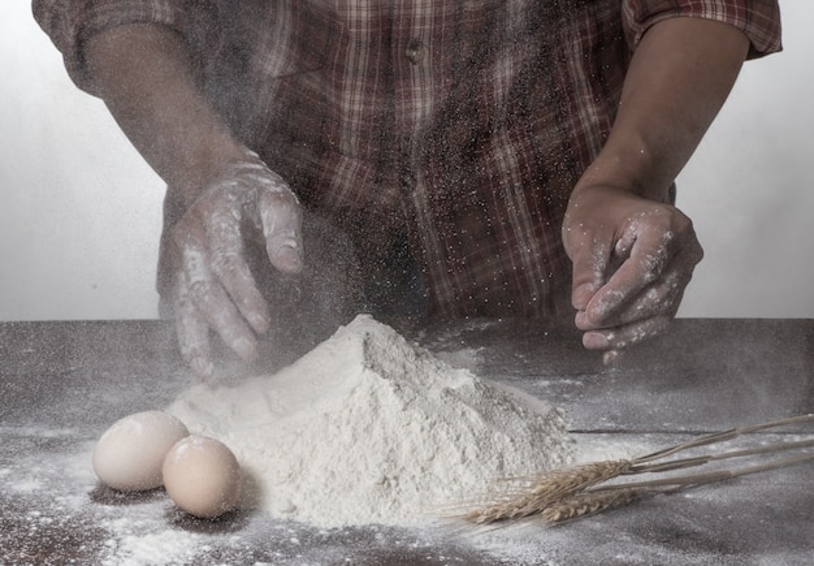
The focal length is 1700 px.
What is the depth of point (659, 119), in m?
1.28
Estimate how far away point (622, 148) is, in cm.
125.5
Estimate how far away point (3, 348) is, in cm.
128.5
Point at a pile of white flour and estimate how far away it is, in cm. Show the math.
Position in the image: (376, 432)
Edges: (169, 409), (571, 440)
Size in pixels = √((571 − 169)² + (440 − 409)²) = 403 px
True size ≈ 24.4 cm
Distance = focal length × true size / size in pixels = 1700 × 24.4 / 403 = 102.9 cm
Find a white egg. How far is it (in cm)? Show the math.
Position in the image: (137, 450)
Edges: (102, 480), (176, 418)
Size in pixels = √((176 − 102)² + (480 − 418)²) = 97 px
True size ≈ 5.7 cm
Distance = focal length × true size / size in pixels = 1700 × 5.7 / 97 = 99.9 cm
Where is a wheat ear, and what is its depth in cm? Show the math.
Position in the image: (548, 491)
Edges: (468, 521), (630, 461)
Size in pixels = √((630 − 468)² + (521 − 461)²) = 173 px
True size ≈ 9.6 cm
Distance = focal length × true size / size in pixels = 1700 × 9.6 / 173 = 94.3 cm
